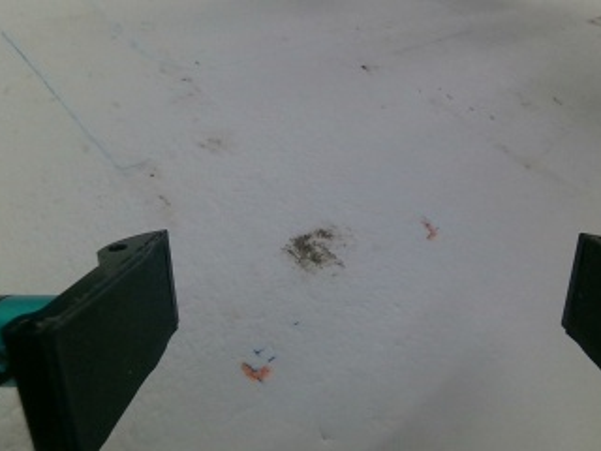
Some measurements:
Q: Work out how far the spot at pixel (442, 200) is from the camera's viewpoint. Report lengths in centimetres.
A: 19.7 cm
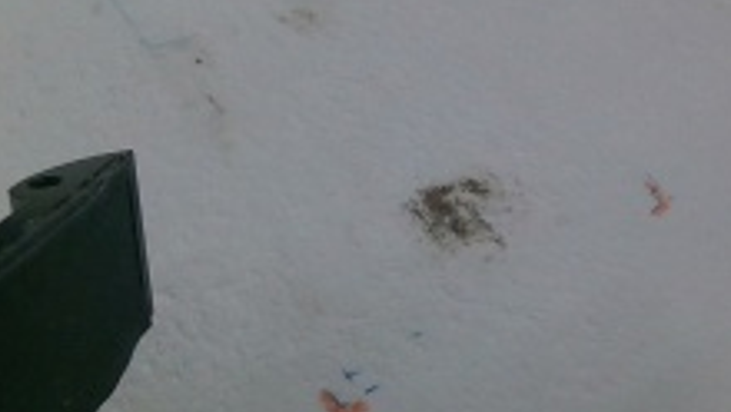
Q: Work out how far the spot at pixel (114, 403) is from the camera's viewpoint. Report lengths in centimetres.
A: 13.5 cm
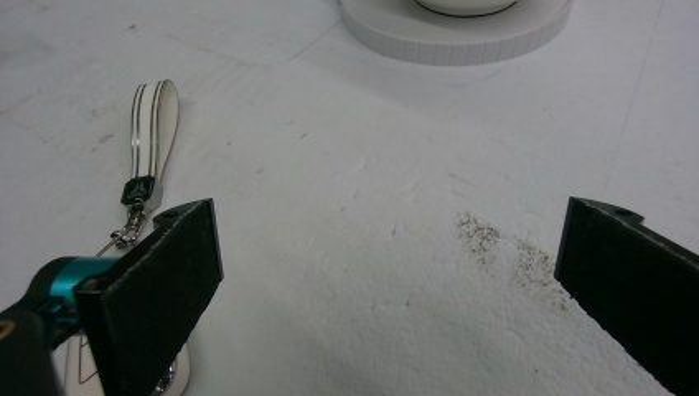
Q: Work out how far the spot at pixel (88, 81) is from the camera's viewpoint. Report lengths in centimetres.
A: 26.2 cm
